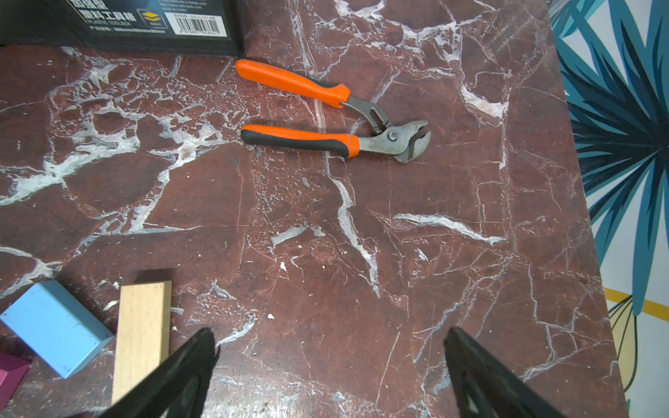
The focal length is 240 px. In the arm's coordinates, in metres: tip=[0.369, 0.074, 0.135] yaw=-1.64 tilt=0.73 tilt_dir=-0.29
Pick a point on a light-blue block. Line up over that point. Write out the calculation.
Light-blue block: pixel (54, 305)
Where the gripper would land: (304, 300)
Offset right in the image ~ -0.177 m
Offset up in the image ~ 0.001 m
Image right, in the arm's axes = (cos(yaw), sin(yaw)) = (cos(-1.64), sin(-1.64)) = (-0.069, -0.998)
Image up, in the arm's axes = (-sin(yaw), cos(yaw)) = (0.998, -0.069)
Move = offset right * image right + offset up * image up = -0.177 * (-0.069, -0.998) + 0.001 * (0.998, -0.069) = (0.013, 0.177) m
Goal = tip + move = (0.369, 0.074) + (0.013, 0.177) = (0.382, 0.251) m
Distance to move = sqrt(0.013**2 + 0.177**2) = 0.177 m
Lined up to begin with (within 0.02 m)? 0.177 >= 0.02, so no
